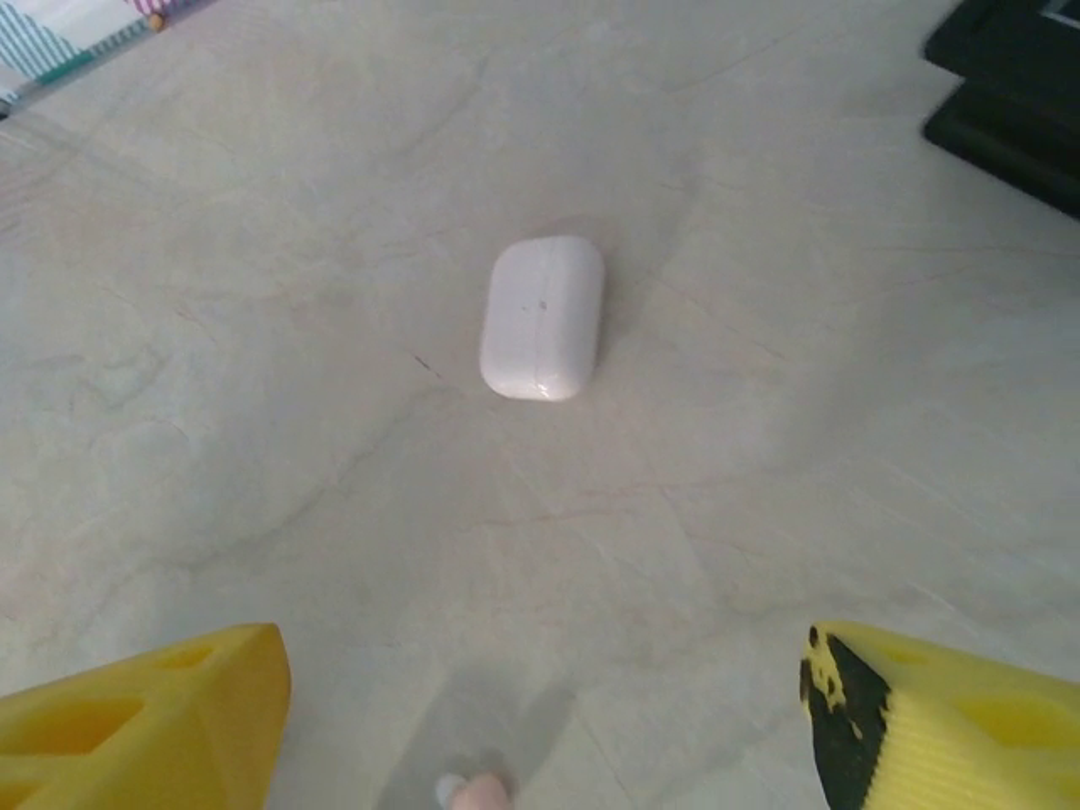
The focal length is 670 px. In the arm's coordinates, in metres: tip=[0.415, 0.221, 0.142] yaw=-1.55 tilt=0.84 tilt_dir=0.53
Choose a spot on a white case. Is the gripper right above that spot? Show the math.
White case: at (542, 318)
Where the gripper would land: (744, 611)
Gap right in the picture: about -0.055 m
Gap up in the picture: about 0.098 m
Picture right, in the arm's axes = (cos(yaw), sin(yaw)) = (cos(-1.55), sin(-1.55)) = (0.021, -1.000)
Picture up, in the arm's axes = (-sin(yaw), cos(yaw)) = (1.000, 0.021)
Move = gap right * picture right + gap up * picture up = -0.055 * (0.021, -1.000) + 0.098 * (1.000, 0.021) = (0.097, 0.057) m
Target = tip + move = (0.415, 0.221) + (0.097, 0.057) = (0.512, 0.278) m
Length of the move = sqrt(0.097^2 + 0.057^2) = 0.113 m
Lined up (within 0.02 m)? 0.113 >= 0.02, so no
